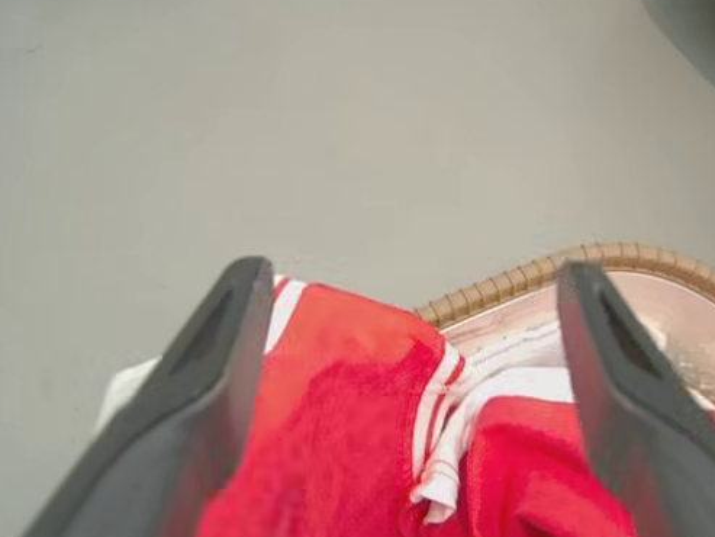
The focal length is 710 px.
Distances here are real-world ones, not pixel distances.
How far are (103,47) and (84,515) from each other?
51.2 cm

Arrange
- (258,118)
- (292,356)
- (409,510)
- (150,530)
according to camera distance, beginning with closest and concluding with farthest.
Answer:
(150,530) → (292,356) → (409,510) → (258,118)

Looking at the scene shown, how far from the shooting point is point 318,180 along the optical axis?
473mm

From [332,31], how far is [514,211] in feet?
0.648

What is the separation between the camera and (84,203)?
464 mm

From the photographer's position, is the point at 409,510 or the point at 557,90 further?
the point at 557,90

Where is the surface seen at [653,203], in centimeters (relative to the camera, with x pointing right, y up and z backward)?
(20.0, 4.4, -46.7)

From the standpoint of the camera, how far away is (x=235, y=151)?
0.482 m

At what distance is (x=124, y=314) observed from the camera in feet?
1.417

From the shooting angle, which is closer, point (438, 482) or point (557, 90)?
point (438, 482)

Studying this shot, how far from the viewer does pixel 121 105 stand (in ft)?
1.633

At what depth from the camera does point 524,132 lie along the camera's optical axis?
490 millimetres

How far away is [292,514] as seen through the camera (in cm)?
22.9

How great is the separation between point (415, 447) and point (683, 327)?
12.5cm

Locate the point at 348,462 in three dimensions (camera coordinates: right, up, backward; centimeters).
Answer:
(-0.3, -6.7, -25.0)

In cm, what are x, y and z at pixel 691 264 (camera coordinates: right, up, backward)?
(13.4, 0.2, -27.7)

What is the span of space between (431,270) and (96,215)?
21.7 centimetres

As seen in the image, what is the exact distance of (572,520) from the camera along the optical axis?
245mm

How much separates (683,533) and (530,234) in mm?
401

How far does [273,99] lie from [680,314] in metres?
0.319

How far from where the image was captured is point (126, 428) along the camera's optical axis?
0.080 meters

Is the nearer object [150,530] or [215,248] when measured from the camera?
[150,530]

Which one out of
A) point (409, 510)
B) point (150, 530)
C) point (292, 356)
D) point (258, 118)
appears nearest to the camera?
point (150, 530)
